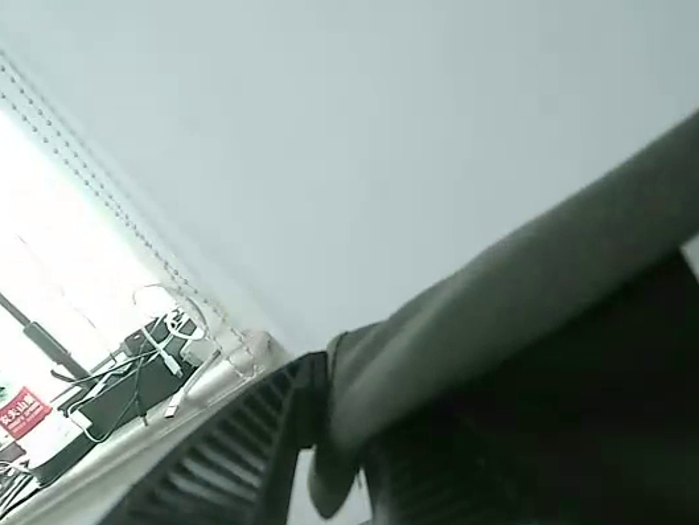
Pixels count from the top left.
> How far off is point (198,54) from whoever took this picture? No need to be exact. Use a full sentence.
The depth of point (198,54) is 57 centimetres.
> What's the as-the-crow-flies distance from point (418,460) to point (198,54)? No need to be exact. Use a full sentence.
The vector from point (418,460) to point (198,54) has a length of 54 centimetres.
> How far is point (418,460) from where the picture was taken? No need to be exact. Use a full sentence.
Relative to the camera, point (418,460) sits at a depth of 10 centimetres.
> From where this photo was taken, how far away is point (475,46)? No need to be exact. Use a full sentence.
Point (475,46) is at a depth of 51 centimetres.
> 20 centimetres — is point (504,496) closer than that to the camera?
Yes
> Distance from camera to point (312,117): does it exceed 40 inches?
No
